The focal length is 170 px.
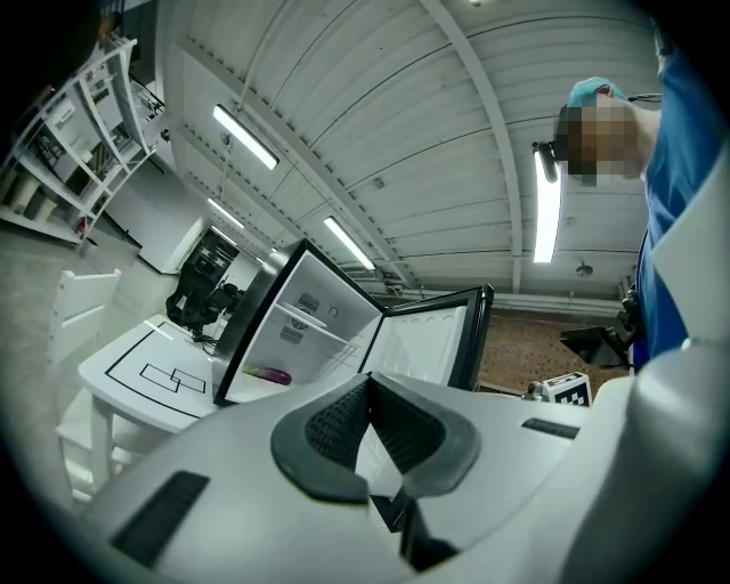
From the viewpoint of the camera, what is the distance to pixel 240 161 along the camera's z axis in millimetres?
2243

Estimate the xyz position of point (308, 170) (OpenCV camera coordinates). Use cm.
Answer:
(-74.3, -154.3, 189.9)

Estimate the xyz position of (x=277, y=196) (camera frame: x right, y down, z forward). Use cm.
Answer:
(-170.7, -180.4, 287.6)

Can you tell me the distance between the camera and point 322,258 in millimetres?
471

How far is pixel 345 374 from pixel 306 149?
96.55 inches

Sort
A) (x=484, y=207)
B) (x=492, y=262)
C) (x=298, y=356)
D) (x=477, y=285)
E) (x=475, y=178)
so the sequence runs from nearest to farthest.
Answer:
1. (x=298, y=356)
2. (x=475, y=178)
3. (x=484, y=207)
4. (x=492, y=262)
5. (x=477, y=285)

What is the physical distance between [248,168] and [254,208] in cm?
119.4

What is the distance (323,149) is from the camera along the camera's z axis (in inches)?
68.13

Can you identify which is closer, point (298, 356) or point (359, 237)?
point (298, 356)

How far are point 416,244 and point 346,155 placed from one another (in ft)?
5.387

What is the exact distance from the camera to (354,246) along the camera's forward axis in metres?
2.690

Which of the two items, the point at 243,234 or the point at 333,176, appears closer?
the point at 333,176

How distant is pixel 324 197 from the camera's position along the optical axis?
250.9cm

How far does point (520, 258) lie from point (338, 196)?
2497mm

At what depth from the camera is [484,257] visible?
2187 millimetres

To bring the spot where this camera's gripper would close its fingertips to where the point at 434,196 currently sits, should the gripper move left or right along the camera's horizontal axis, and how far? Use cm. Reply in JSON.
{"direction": "right", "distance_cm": 78.0}

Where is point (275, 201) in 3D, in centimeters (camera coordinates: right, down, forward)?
(-184.1, -180.4, 303.7)

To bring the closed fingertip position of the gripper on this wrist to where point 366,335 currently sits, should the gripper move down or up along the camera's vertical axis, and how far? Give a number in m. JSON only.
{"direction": "down", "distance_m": 0.121}

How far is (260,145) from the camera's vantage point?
4.903 feet

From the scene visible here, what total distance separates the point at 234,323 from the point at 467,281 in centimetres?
330.8

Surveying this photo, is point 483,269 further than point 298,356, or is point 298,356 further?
point 483,269

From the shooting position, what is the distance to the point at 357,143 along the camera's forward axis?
5.032 ft

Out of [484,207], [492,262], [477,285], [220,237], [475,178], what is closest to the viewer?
[475,178]

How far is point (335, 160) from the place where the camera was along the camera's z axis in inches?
71.73

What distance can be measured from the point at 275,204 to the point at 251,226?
5.911 ft

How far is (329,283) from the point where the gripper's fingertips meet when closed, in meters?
0.506

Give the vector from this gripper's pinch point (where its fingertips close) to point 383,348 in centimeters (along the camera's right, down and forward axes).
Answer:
(5.2, 14.5, 45.4)
